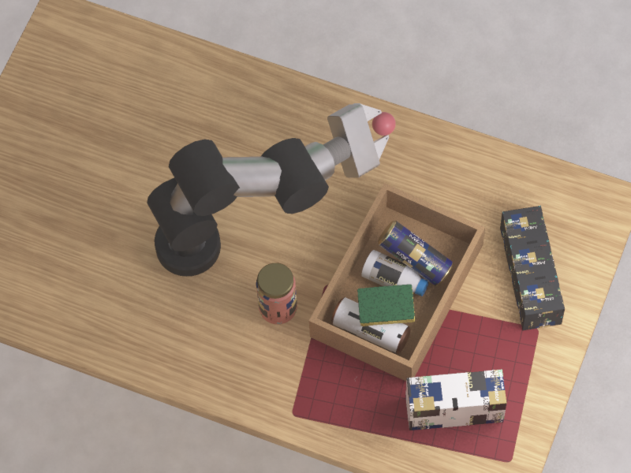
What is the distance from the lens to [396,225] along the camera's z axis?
3.74 m

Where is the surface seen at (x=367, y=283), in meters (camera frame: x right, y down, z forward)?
(0.093, 0.084, 3.818)

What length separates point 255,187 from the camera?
364.7cm

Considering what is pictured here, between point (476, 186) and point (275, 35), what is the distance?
1.11m

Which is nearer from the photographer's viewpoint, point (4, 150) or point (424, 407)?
point (424, 407)

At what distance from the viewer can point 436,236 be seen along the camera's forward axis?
3854 millimetres

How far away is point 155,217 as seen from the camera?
12.216 feet

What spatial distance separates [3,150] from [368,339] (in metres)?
0.79

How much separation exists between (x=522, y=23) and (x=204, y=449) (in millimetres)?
1246

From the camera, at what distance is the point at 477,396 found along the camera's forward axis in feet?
11.89

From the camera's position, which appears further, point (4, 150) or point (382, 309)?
point (4, 150)

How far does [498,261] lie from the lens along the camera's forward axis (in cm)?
383.4

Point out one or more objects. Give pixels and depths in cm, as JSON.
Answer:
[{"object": "sponge", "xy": [386, 305], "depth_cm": 370.5}]

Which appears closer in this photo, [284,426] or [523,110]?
[284,426]

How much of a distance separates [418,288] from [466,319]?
0.10m

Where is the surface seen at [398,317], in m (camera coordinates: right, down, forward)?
(0.145, 0.141, 3.699)

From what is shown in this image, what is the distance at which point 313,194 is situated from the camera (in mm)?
3675

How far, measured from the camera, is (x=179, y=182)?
3.64 m
